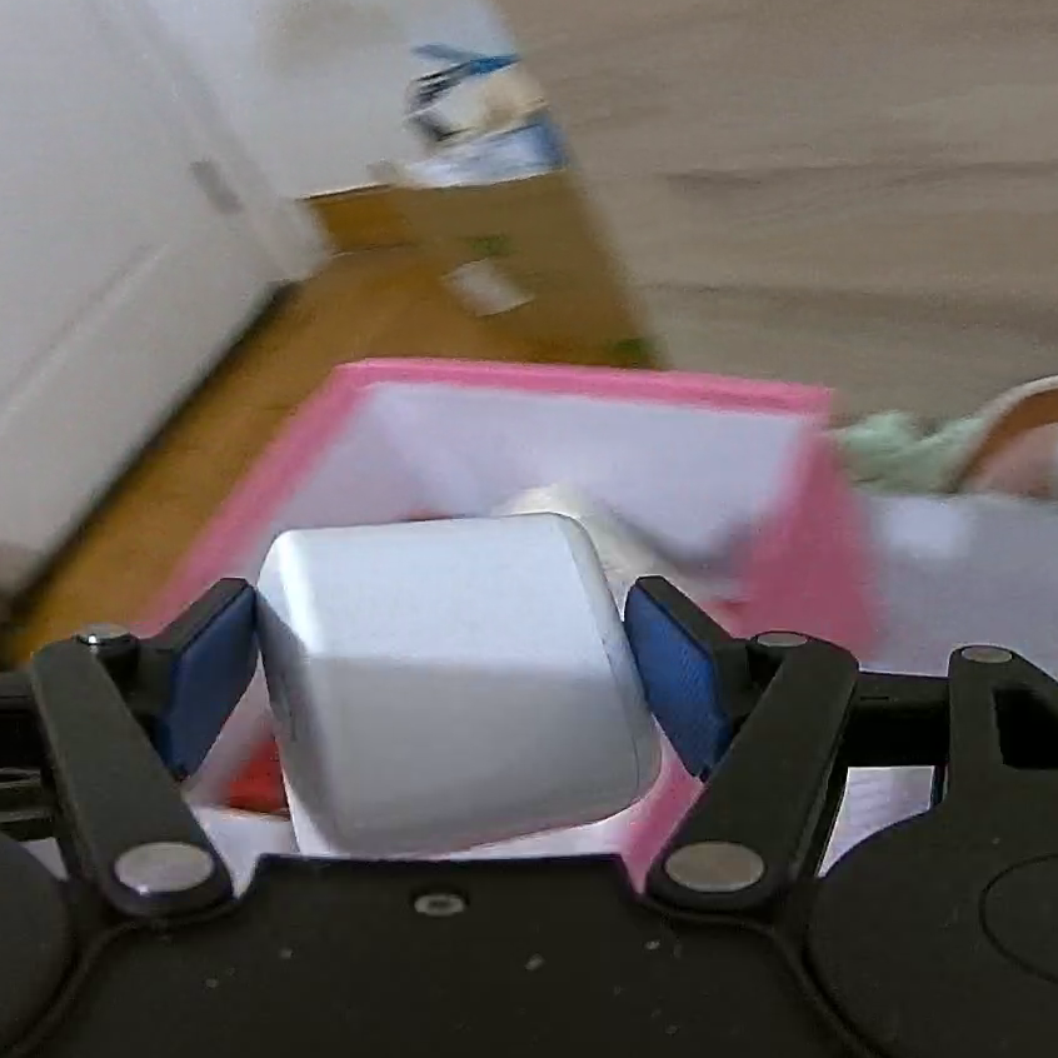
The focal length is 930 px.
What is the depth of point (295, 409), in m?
1.301
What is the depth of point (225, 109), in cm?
148.0
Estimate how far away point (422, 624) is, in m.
0.123
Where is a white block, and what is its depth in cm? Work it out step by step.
Location: (450, 679)
Edges: (272, 713), (626, 639)
Apparent span = √((626 − 272)² + (713 − 639)²) = 362 px
Real span ≈ 5.0 cm
Depth = focal length × real span / apparent span = 930 × 5.0 / 362 = 12.8 cm
